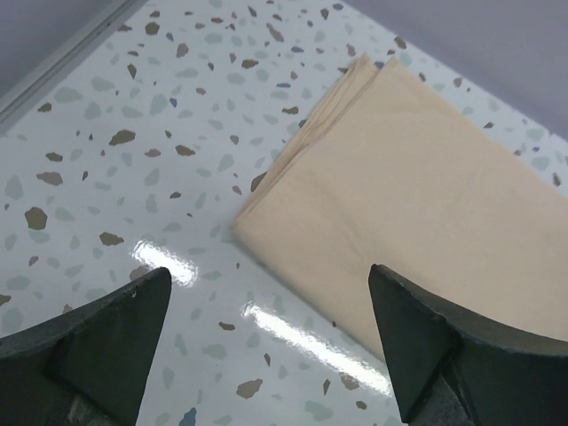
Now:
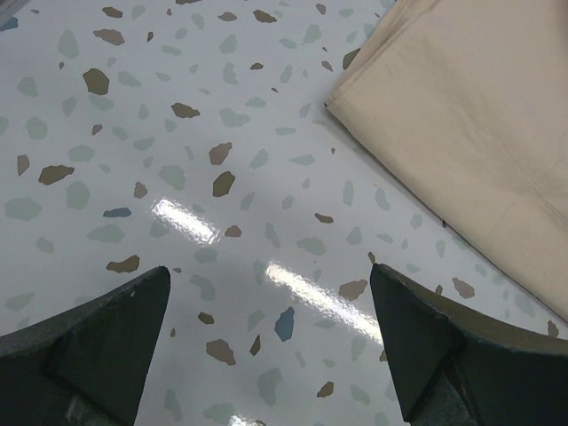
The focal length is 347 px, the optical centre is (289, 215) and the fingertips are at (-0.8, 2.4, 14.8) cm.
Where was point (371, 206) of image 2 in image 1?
[269, 312]
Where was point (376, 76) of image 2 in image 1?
[270, 204]
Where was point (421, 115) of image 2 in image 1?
[309, 234]
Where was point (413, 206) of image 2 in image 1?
[306, 310]
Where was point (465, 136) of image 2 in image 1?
[350, 248]
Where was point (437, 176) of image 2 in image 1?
[327, 283]
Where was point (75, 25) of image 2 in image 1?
[22, 170]
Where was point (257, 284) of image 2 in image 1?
[166, 388]
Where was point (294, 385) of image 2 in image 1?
out of view
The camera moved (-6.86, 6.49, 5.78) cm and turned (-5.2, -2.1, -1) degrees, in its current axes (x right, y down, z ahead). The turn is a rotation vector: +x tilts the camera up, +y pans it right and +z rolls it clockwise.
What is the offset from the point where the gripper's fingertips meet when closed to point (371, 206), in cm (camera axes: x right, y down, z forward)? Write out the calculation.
Match in image 1: (269, 312)
Lens distortion: small
Without the rotation = (269, 312) rotated by (5.2, 2.1, 1) degrees = (281, 278)
Disparity in x = 281 - 371 = -90 px
Pixels from centre = 281 - 289 = -8 px
Depth = (focal length · move right - pixels from centre · move ahead) / disparity = (347 · (-6.86) - (-8) · 5.78) / (-90) = (-2380.42 - (-46.24)) / (-90) = -2334.18 / (-90) = 25.9 cm
Right of the camera = (x - centre x) · depth / focal length = (371 - 289) · 25.9 / 347 = 6.1 cm
Down from the camera = (y - centre y) · depth / focal length = (206 - 215) · 25.9 / 347 = -0.7 cm
Offset = (right, down, depth) - fingertips = (6.1, -0.7, 25.9) - (-0.8, 2.4, 14.8) = (6.9, -3.1, 11.1) cm
Between the fingers? no
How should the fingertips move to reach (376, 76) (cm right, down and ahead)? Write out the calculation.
Match in image 1: (270, 204)
Lens distortion: small
Without the rotation = (270, 204) rotated by (5.2, 2.1, 1) degrees = (283, 172)
Disparity in y = 172 - 76 = 96 px
Pixels from centre = 172 - 215 = -43 px
Depth = (focal length · move down - pixels from centre · move ahead) / disparity = (347 · 6.49 - (-43) · 5.78) / 96 = (2252.03 - (-248.54)) / 96 = 2500.57 / 96 = 26.0 cm
Right of the camera = (x - centre x) · depth / focal length = (376 - 289) · 26.0 / 347 = 6.5 cm
Down from the camera = (y - centre y) · depth / focal length = (76 - 215) · 26.0 / 347 = -10.4 cm
Offset = (right, down, depth) - fingertips = (6.5, -10.4, 26.0) - (-0.8, 2.4, 14.8) = (7.3, -12.8, 11.2) cm
Between the fingers? no
